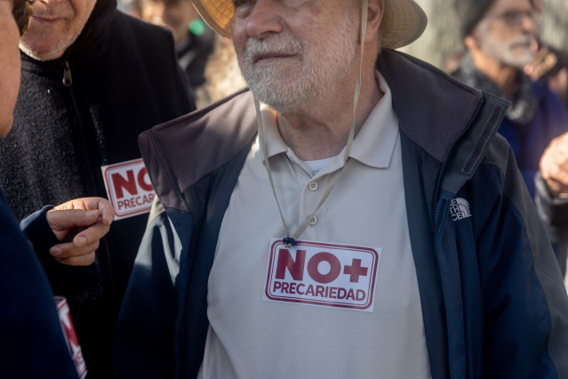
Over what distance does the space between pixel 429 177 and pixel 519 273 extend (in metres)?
0.39

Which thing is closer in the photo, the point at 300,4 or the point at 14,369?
the point at 14,369

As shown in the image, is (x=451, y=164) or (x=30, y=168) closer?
(x=451, y=164)

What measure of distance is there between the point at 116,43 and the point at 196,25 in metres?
3.53

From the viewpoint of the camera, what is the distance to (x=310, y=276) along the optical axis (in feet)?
6.77

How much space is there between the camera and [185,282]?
214 centimetres

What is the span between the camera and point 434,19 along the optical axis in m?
7.60

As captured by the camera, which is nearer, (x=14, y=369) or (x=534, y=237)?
(x=14, y=369)

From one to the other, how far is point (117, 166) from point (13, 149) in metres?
0.40

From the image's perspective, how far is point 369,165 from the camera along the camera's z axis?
216 centimetres

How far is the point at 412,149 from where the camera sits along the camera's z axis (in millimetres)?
2146

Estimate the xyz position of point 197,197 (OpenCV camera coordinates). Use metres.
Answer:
(-0.29, 0.03, 2.24)

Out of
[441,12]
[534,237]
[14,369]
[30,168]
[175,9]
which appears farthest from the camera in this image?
[441,12]

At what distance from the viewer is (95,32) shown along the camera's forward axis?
264 centimetres

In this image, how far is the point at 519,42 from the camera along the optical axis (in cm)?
442

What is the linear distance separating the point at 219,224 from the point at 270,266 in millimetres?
240

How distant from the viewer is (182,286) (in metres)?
2.13

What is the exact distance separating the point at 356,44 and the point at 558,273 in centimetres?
102

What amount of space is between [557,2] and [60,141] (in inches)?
261

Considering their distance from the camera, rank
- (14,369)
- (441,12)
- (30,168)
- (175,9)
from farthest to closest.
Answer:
(441,12) → (175,9) → (30,168) → (14,369)

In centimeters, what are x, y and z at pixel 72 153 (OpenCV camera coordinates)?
(-84, -14, 261)

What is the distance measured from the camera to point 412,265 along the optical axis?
2020 millimetres

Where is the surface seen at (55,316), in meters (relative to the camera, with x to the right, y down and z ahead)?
(-0.45, 0.25, 1.30)
